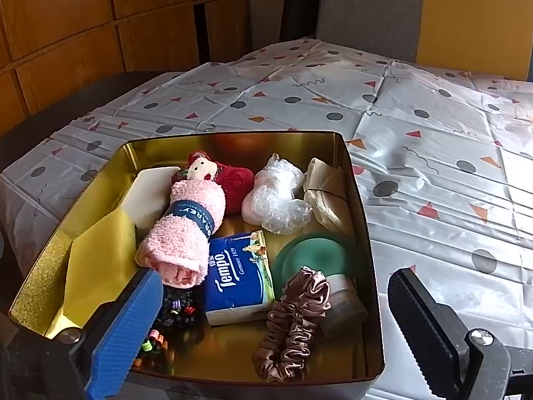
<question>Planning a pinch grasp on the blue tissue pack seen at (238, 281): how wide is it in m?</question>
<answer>I'd say 0.051 meters.</answer>
